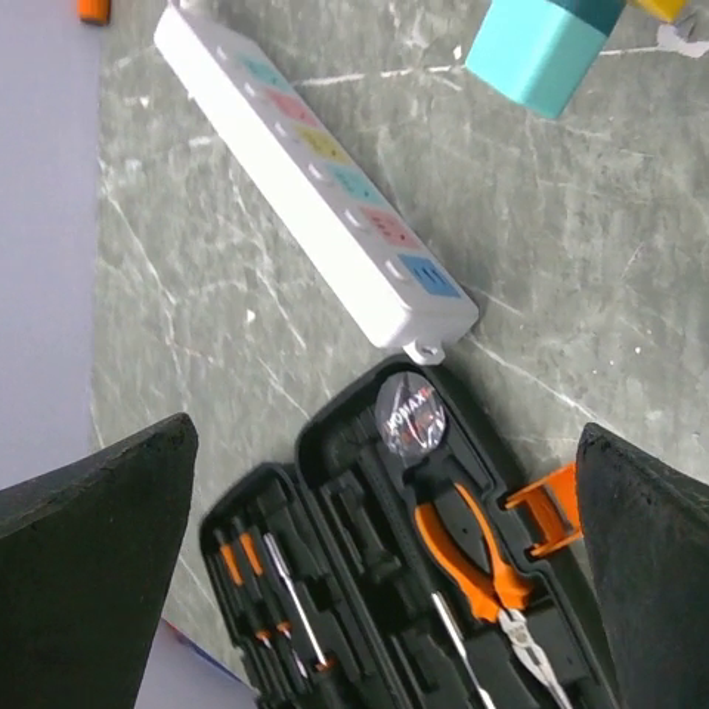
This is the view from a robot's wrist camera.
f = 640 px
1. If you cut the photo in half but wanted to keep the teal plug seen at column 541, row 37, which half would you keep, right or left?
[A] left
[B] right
B
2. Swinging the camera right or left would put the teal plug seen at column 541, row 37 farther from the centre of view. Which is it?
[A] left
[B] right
A
